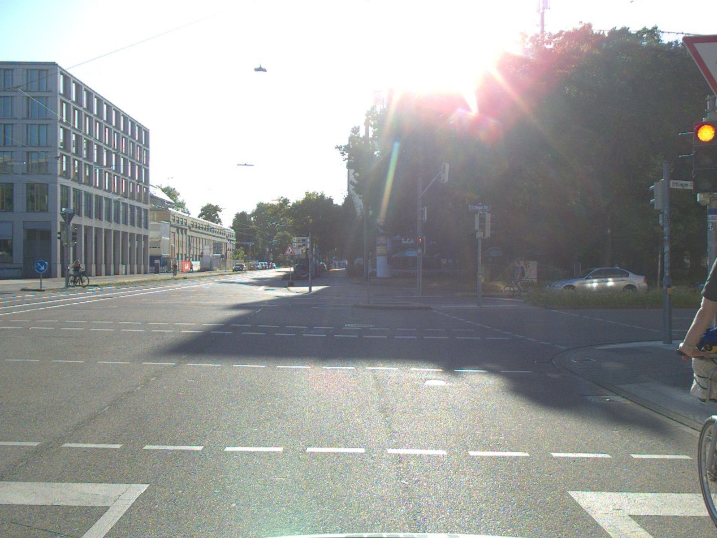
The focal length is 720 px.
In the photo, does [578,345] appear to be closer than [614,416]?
No

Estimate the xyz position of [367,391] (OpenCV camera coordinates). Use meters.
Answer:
(0.11, 1.49, 9.24)

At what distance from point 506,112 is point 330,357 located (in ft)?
107

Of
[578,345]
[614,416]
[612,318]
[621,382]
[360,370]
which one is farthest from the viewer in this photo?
[612,318]

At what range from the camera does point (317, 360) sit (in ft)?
39.7

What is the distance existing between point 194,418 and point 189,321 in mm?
11774

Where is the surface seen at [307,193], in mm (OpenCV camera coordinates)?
(-5534, -7720, 78275)

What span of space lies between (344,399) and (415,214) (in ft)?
122

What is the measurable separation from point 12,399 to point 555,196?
3794cm

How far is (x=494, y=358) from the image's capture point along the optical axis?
12.8 m

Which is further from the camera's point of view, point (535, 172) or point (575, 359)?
point (535, 172)

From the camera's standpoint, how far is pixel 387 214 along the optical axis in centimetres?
4596

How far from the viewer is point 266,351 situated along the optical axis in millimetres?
13141

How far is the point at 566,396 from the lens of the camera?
9.15m

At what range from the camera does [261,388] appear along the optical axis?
931cm

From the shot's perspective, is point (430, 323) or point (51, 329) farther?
point (430, 323)

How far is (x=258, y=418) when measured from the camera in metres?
7.60

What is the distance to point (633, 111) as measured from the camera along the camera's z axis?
41.6 meters

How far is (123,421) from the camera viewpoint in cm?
718

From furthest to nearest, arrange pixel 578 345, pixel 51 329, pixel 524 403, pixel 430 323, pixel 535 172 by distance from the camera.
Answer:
pixel 535 172
pixel 430 323
pixel 51 329
pixel 578 345
pixel 524 403

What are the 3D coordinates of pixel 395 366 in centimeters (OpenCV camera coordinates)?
(59, 148, 1149)

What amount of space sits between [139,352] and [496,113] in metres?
34.2

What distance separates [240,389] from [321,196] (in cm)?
6796
